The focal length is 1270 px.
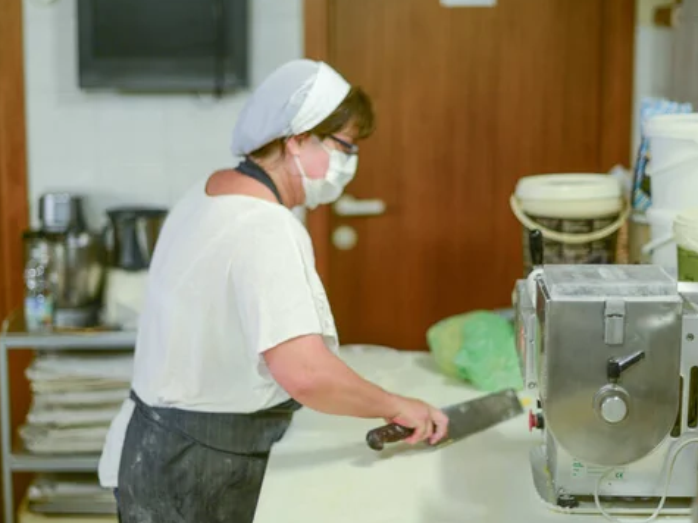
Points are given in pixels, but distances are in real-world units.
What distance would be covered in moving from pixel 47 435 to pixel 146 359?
45.9 inches

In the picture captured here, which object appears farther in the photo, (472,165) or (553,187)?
(472,165)

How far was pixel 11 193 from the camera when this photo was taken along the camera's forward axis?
3.72 metres

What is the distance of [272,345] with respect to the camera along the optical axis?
2091 millimetres

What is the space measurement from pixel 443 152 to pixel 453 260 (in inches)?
13.0

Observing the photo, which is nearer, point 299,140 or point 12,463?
point 299,140

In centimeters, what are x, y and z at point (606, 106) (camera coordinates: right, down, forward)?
(76, -46, 376)

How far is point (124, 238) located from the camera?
3459 mm

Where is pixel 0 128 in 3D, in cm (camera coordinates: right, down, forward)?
(-101, -39, 369)

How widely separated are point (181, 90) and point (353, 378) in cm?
174

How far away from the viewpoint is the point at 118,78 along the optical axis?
3623 mm

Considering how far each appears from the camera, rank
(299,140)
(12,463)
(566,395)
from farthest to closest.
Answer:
(12,463) > (299,140) > (566,395)

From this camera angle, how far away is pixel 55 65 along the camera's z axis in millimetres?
3686

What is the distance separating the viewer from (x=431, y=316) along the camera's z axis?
12.7 ft

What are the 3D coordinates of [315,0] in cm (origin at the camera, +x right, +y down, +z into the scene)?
(-10, -75, 365)

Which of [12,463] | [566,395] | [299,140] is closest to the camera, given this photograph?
[566,395]

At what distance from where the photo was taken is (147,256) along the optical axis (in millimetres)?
3458

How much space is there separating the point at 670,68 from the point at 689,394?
1.84 metres

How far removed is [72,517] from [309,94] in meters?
1.58

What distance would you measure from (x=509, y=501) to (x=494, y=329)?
0.82m

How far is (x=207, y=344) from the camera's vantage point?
2227 millimetres

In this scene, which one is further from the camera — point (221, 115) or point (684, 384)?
point (221, 115)

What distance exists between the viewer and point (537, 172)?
381cm
